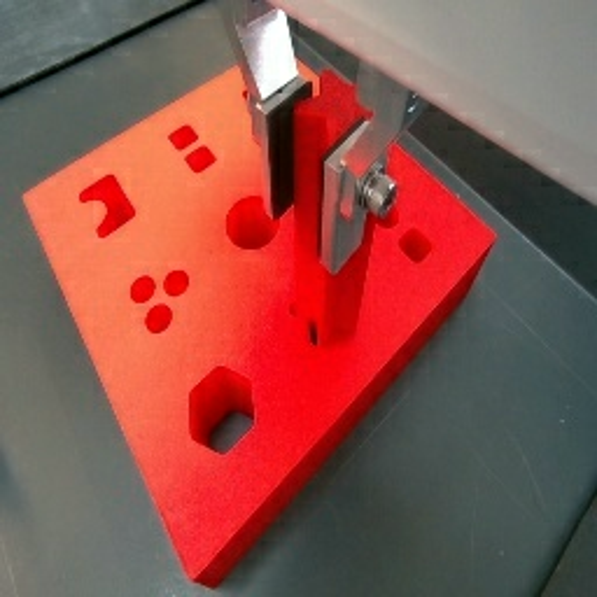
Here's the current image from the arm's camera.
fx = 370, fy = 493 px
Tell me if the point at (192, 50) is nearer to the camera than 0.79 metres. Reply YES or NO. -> YES
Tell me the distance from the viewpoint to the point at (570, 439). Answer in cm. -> 22.9 centimetres
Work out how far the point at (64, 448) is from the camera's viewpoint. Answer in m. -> 0.229 metres
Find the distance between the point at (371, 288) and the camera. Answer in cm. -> 21.7 centimetres
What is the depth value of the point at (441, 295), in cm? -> 21.5 centimetres
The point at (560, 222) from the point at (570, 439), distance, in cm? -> 12.2 centimetres
